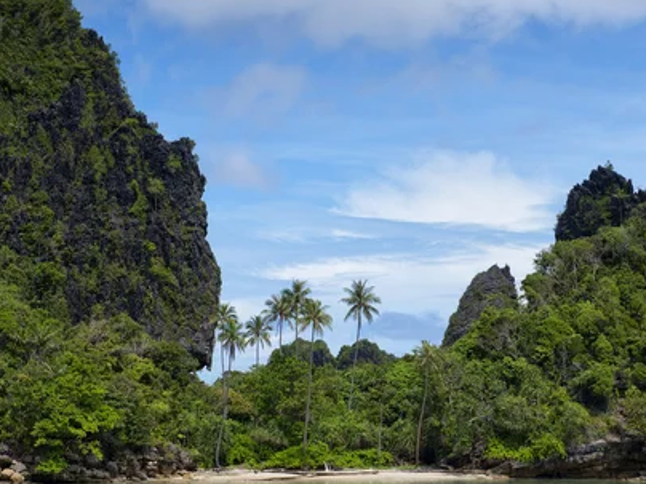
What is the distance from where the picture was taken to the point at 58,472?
258ft

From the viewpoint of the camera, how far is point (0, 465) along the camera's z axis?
7906 cm

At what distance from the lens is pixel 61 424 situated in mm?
77952

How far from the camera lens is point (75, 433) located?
77996mm
